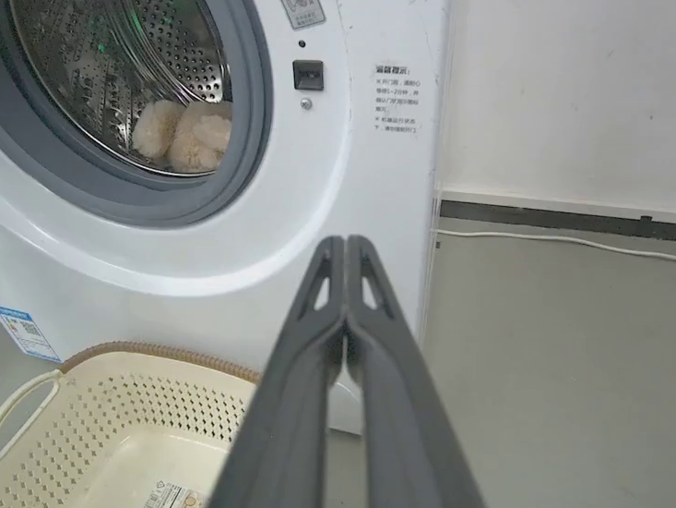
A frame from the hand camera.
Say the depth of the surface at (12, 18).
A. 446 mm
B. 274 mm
A.
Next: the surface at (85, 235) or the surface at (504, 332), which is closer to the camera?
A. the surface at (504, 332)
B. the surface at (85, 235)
B.
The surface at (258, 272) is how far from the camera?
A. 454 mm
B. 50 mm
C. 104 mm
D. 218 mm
A.
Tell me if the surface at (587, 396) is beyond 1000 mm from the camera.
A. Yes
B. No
B.
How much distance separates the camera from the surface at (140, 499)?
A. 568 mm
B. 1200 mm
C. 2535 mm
A.
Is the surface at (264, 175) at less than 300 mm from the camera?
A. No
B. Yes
A.
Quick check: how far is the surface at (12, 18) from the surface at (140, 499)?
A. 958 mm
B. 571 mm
B.
